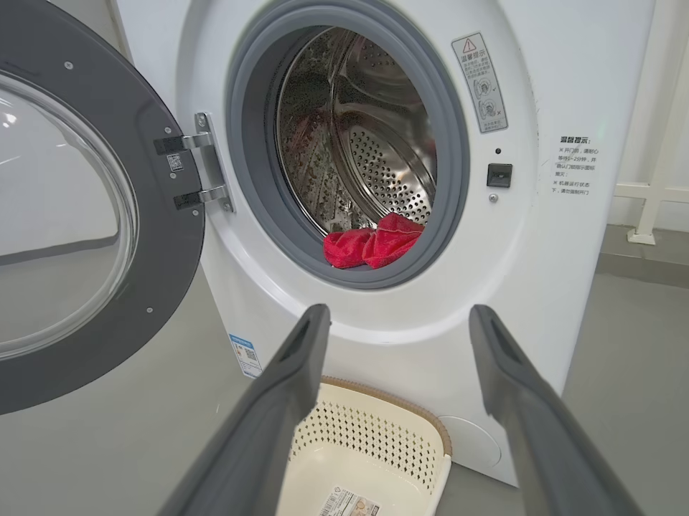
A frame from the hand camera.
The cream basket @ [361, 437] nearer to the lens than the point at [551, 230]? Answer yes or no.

no

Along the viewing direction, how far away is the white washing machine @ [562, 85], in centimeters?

About 24.1 centimeters.

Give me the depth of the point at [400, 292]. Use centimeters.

The camera is 44.6 centimeters from the point at [400, 292].

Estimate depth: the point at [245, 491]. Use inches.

Maybe 2.1 inches.

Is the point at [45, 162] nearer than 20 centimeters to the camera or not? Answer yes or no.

no

